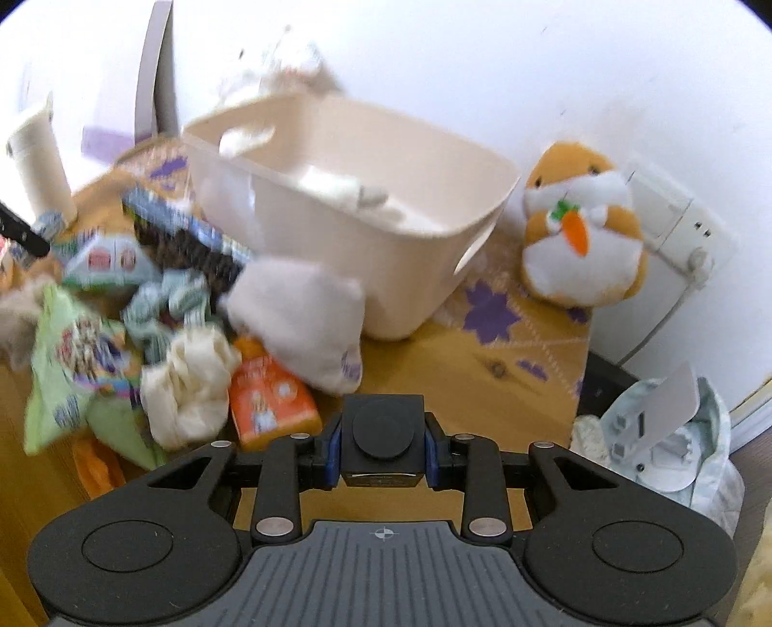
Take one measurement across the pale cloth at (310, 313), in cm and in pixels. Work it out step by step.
Physical size ≈ 6.2 cm
Opposite edges: (276, 360), (338, 276)
Size in pixels = √((338 - 276)² + (360 - 276)²) = 104 px
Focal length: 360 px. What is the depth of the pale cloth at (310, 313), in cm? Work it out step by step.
Depth = focal length · physical size / size in pixels = 360 · 6.2 / 104 = 21.5 cm
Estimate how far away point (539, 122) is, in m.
0.324
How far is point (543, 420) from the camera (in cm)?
27.8
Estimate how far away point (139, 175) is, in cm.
41.5
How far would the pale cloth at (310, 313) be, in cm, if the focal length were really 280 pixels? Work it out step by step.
Depth = focal length · physical size / size in pixels = 280 · 6.2 / 104 = 16.7 cm
